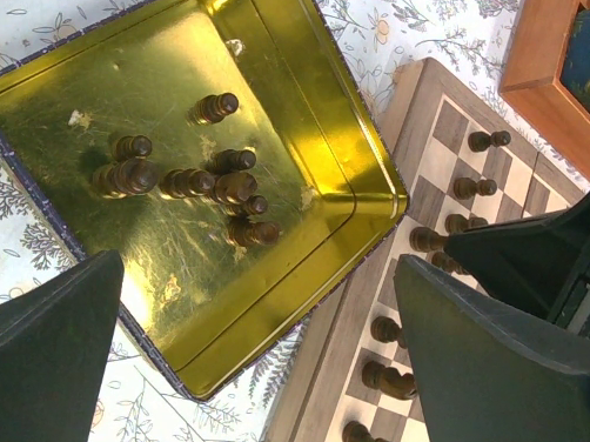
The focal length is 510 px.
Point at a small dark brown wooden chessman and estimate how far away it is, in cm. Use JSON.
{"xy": [482, 140], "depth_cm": 36.7}
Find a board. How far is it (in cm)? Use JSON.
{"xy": [436, 112], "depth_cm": 35.7}
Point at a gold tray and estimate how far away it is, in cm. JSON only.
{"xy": [233, 35], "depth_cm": 29.5}
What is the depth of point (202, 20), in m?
0.285
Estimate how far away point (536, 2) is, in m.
0.444
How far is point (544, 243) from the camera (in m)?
0.252
